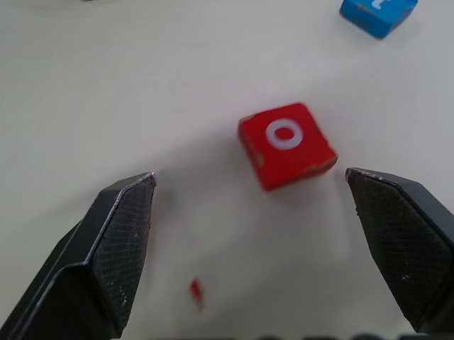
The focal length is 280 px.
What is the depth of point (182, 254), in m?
0.099
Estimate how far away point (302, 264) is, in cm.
9.8
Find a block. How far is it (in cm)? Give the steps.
Location: (287, 148)
Opposite edges: (251, 160), (318, 129)
Size in the image = √((318 - 251)² + (160 - 129)²) = 74 px
Physical size ≈ 3.1 cm
Depth = focal length · physical size / size in the image = 280 · 3.1 / 74 = 11.7 cm
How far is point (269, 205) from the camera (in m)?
0.110
